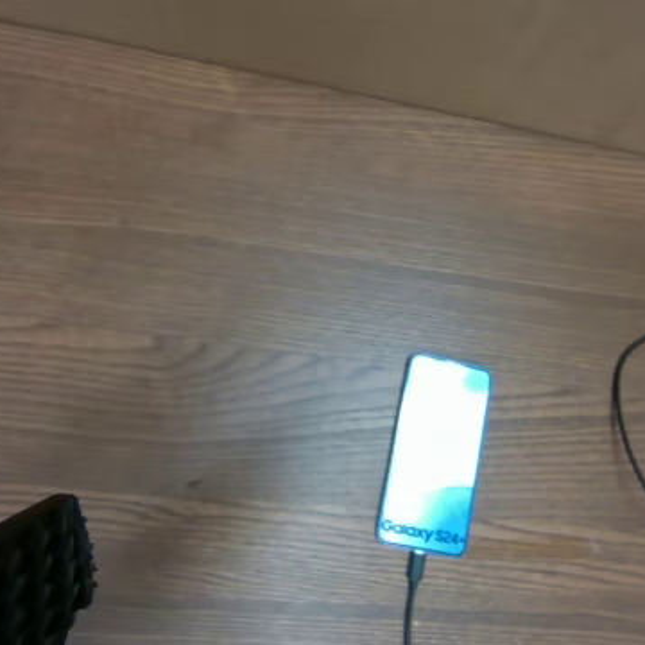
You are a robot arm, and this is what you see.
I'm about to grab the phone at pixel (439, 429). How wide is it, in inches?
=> 2.9
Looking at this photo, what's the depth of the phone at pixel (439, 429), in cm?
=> 49.3
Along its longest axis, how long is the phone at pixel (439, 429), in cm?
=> 15.8
